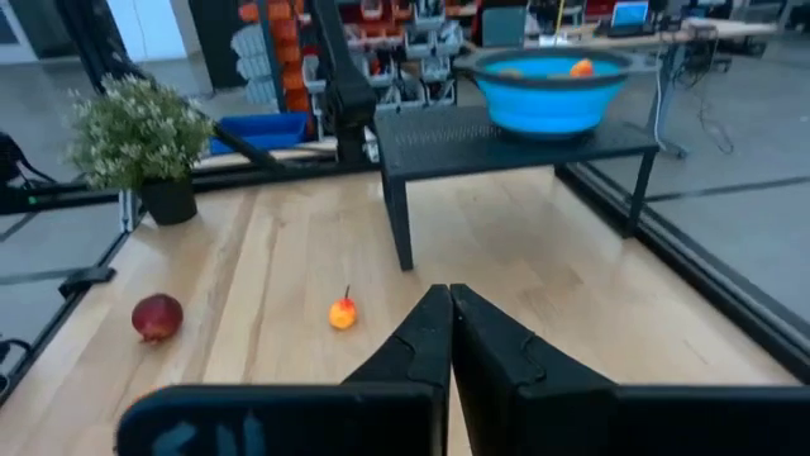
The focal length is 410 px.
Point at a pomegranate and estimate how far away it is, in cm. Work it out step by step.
Location: (158, 309)
Opposite edges: (148, 296), (166, 337)
Apparent size = sqrt((166 - 148)^2 + (337 - 296)^2) = 45 px
Real size ≈ 4.7 cm
Distance from the camera = focal length * real size / apparent size = 410 * 4.7 / 45 = 42.8 cm
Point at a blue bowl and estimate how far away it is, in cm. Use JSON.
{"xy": [547, 103], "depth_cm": 45.7}
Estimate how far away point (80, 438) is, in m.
0.347
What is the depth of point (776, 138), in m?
2.925
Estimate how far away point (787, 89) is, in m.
3.861
